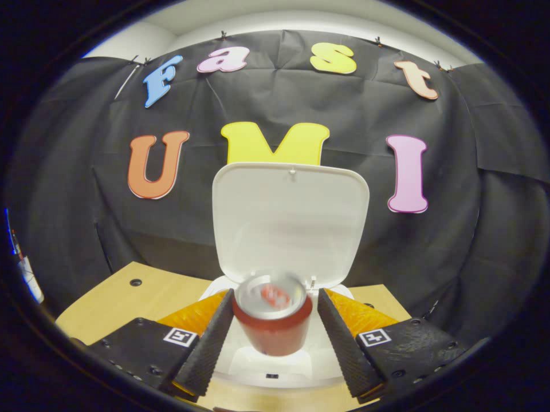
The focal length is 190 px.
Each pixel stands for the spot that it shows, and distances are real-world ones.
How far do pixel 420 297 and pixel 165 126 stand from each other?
1.420 m

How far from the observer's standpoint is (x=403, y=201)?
49.9cm

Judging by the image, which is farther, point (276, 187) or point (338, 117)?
point (338, 117)

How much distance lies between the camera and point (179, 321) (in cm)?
7.7

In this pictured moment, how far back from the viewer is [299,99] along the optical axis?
20.59 inches

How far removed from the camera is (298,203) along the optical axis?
221 mm

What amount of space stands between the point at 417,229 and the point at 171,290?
945 millimetres

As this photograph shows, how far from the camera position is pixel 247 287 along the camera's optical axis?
0.124 m

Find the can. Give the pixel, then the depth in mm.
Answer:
(272, 323), 100 mm

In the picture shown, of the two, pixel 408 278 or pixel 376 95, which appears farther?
pixel 408 278

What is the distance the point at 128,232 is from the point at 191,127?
0.580 m

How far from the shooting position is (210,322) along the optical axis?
8.3 centimetres

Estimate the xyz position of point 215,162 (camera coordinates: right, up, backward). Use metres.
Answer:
(-0.202, 0.166, -0.579)

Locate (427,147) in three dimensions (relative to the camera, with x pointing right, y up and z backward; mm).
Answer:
(550, 252, -455)

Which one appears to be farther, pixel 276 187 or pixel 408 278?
pixel 408 278

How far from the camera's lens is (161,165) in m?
0.591

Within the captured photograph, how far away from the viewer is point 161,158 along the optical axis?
1.934ft

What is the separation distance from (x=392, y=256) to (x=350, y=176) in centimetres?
55.5
